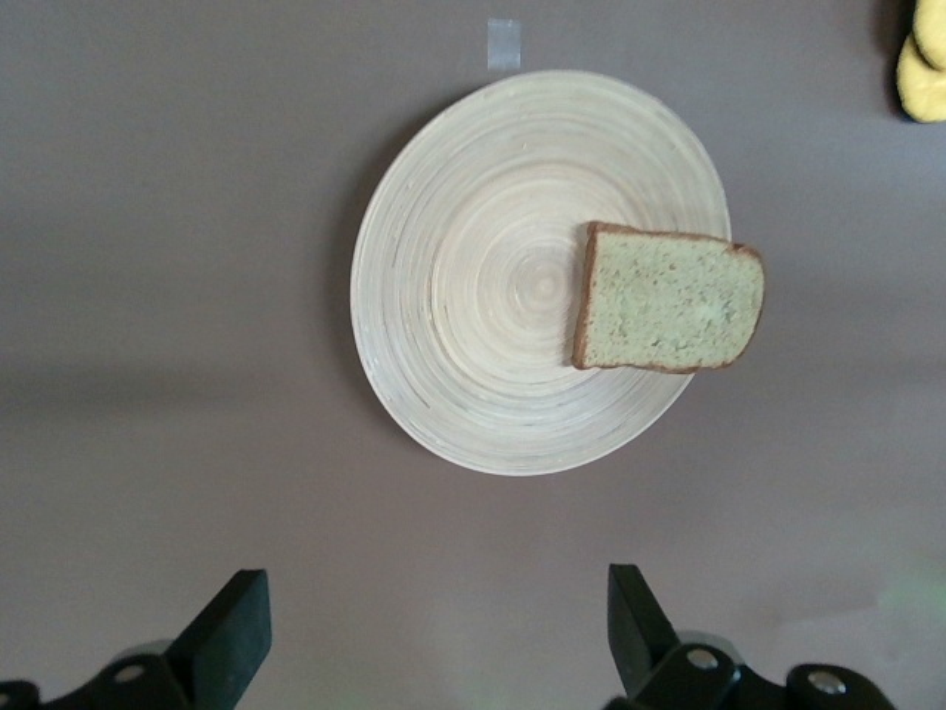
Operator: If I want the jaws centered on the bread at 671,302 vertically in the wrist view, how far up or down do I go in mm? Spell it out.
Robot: Up: eighty-three millimetres.
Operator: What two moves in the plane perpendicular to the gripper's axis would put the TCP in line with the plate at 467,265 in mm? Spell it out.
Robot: Right: two millimetres, up: one hundred ten millimetres.
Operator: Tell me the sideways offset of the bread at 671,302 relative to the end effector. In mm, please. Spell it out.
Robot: Right: one hundred sixty-two millimetres.
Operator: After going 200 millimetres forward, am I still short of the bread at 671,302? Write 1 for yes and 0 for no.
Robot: 1
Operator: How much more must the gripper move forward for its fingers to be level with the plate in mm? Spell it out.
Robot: Two hundred seventy-four millimetres.
